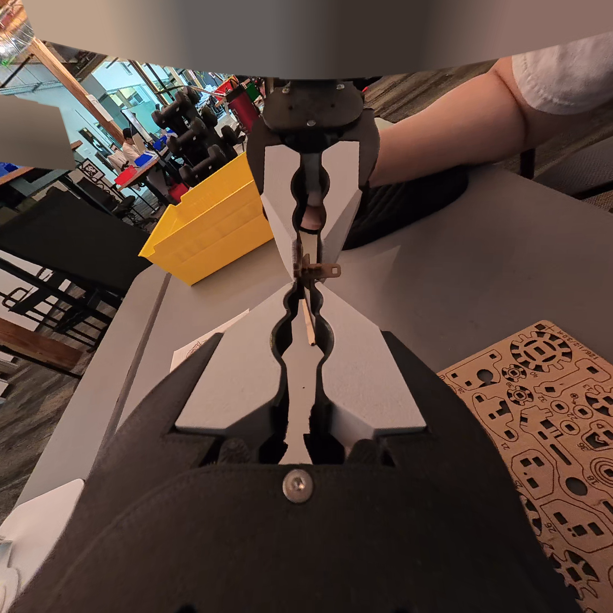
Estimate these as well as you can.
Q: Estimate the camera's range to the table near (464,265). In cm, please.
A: 24.2 centimetres
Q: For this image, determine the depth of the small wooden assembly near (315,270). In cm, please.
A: 13.8 centimetres
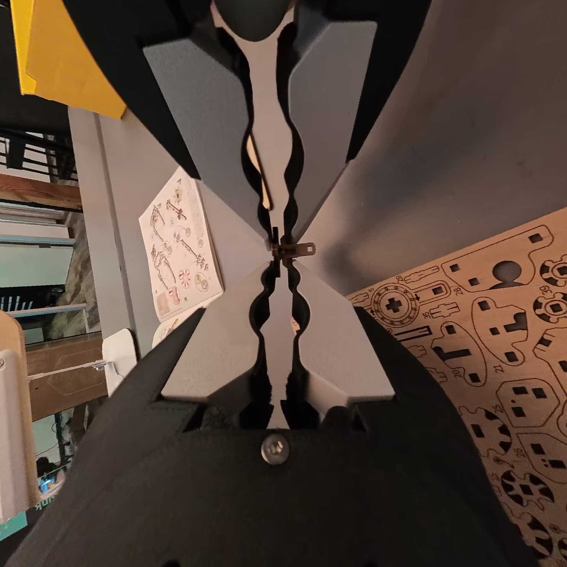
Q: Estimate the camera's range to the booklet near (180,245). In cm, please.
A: 27.4 centimetres
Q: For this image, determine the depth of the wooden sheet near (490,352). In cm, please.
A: 11.0 centimetres
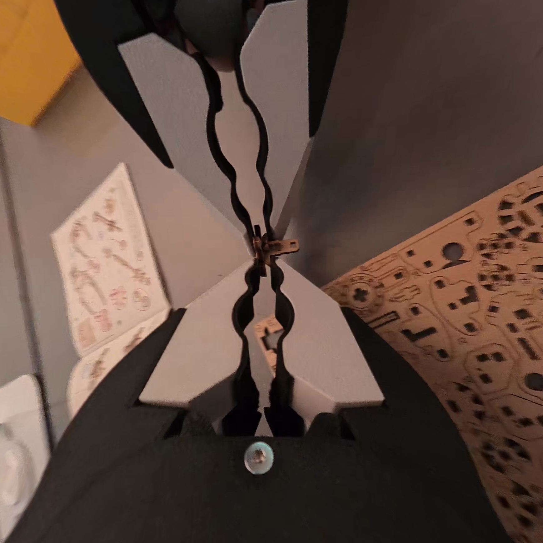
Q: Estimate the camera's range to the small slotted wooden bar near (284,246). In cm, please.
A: 13.9 centimetres
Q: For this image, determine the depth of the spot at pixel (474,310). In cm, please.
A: 12.3 centimetres
